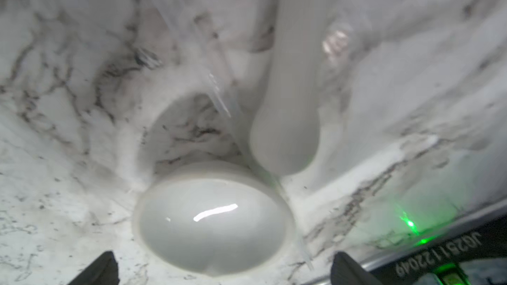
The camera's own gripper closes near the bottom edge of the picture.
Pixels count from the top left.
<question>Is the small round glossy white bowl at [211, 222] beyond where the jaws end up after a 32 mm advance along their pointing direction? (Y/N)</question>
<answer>N</answer>
